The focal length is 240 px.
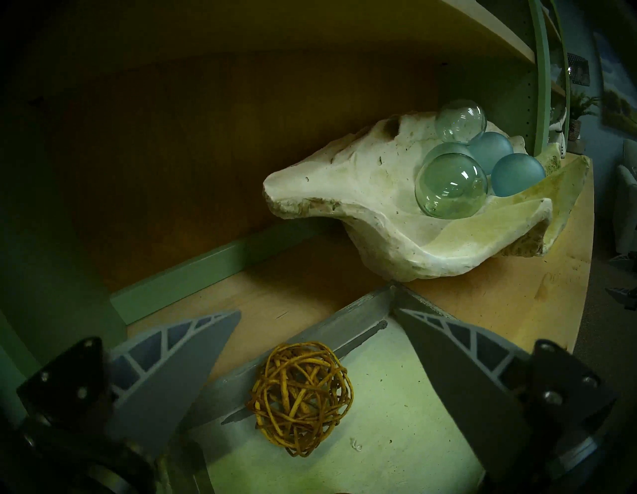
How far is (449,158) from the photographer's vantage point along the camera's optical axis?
1.112 feet

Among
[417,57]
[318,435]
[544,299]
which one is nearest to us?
[318,435]

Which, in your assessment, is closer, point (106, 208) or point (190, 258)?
point (106, 208)

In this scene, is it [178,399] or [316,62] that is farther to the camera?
[316,62]

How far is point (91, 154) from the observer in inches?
10.21

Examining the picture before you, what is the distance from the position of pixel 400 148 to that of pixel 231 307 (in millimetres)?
403

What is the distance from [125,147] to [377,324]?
397 mm

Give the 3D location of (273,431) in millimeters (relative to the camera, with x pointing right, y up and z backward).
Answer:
(-31, -130, -155)

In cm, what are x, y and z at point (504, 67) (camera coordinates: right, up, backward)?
(45.8, 43.5, -46.7)

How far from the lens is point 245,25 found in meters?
0.222

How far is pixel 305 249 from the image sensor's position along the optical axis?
1.512 feet

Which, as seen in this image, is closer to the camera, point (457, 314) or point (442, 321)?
point (442, 321)

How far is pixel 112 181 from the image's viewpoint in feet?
0.942

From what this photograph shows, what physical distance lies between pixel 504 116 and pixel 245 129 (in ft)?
2.028

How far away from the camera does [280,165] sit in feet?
1.403

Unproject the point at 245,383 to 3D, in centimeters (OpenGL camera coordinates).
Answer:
(-6.4, -12.3, -20.4)

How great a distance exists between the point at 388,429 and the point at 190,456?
172mm

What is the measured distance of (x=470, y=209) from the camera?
0.330 metres

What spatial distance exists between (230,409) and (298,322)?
126 mm

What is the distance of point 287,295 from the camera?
0.355 meters

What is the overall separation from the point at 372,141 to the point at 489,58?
44.7cm

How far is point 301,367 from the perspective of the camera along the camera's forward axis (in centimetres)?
17.1

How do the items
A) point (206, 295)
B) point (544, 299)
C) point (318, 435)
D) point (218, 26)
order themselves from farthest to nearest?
point (206, 295) → point (544, 299) → point (218, 26) → point (318, 435)
